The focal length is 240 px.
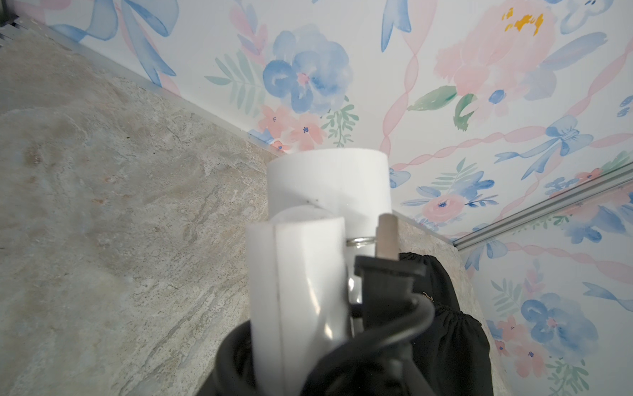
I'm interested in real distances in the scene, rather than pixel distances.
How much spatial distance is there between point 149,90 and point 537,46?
25.31 inches

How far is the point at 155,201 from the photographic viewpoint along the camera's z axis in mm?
301

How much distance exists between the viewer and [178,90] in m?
0.418

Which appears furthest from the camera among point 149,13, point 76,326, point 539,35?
point 539,35

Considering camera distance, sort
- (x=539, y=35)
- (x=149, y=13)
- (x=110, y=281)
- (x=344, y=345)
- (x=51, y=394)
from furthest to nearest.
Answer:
1. (x=539, y=35)
2. (x=149, y=13)
3. (x=110, y=281)
4. (x=51, y=394)
5. (x=344, y=345)

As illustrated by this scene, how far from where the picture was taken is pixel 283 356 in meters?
0.068

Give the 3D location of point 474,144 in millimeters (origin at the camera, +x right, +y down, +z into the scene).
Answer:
(366, -115, 561)

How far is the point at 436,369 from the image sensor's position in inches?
14.02

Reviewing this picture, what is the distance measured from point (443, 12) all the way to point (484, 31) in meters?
0.083

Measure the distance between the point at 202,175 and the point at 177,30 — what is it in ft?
0.675

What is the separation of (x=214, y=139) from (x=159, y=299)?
0.810ft

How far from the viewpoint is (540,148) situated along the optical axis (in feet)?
1.908

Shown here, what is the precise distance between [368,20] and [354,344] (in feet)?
1.377

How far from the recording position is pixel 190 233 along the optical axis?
309 millimetres

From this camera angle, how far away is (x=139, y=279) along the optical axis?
254mm

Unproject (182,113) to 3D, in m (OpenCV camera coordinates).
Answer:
(-0.221, -0.129, 0.392)

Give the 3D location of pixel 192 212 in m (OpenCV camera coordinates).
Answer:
(-0.169, 0.019, 0.324)

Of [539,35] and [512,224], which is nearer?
[539,35]

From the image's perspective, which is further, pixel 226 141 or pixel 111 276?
pixel 226 141

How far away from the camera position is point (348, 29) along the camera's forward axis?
0.370 m

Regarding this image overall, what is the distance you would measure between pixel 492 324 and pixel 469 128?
0.609 meters

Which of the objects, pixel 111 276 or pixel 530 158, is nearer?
pixel 111 276

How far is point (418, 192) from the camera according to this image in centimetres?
67.9
